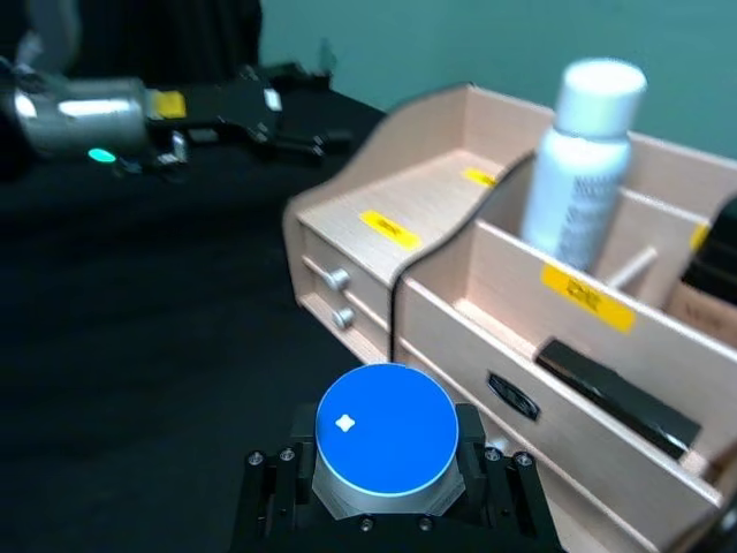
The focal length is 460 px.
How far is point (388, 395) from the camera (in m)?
0.157
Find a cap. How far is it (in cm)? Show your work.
Position in the image: (602, 89)
Edge pixels: (561, 90), (639, 106)
Size in the image = √((639 - 561)² + (106 - 90)²) = 80 px
Actual size ≈ 3.4 cm
Distance from the camera = focal length · actual size / size in the image = 460 · 3.4 / 80 = 19.6 cm
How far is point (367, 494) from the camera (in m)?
0.139
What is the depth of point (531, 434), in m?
0.219
